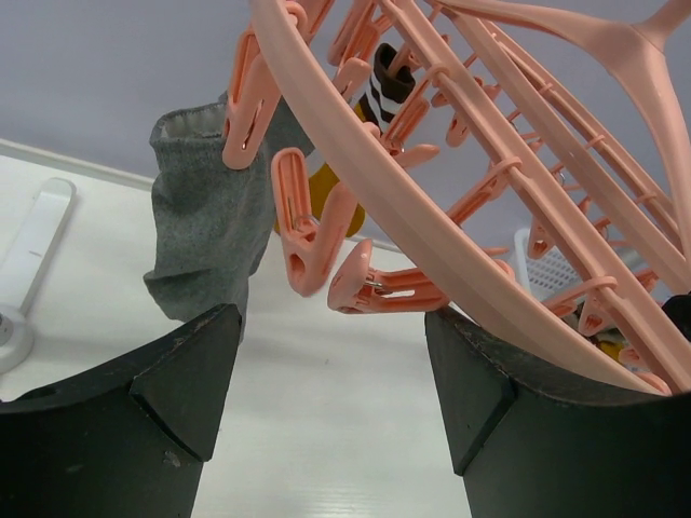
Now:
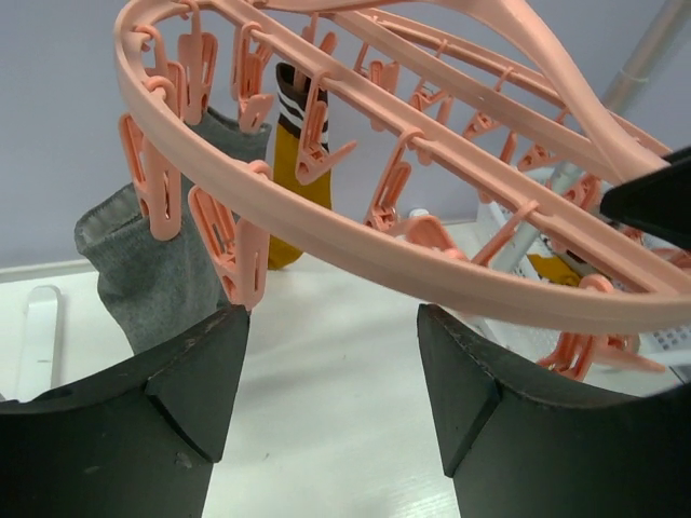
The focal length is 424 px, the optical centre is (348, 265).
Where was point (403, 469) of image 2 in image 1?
[349, 489]
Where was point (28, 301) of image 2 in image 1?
[41, 188]
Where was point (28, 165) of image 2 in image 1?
[94, 56]
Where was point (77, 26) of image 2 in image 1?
out of view
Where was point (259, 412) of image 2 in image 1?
hidden
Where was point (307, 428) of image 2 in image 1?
[269, 414]
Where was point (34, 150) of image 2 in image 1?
[105, 43]
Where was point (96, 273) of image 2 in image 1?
[117, 186]
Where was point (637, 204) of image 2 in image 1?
moved
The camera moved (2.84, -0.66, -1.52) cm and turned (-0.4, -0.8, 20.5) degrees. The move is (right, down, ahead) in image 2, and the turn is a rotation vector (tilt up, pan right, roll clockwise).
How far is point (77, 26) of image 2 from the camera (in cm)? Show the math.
Match in image 1: out of view, so can't triangulate
Estimated depth ~ 36.5 cm
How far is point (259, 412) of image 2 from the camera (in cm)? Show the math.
Match in image 1: hidden, so can't triangulate
Estimated depth ~ 45.9 cm
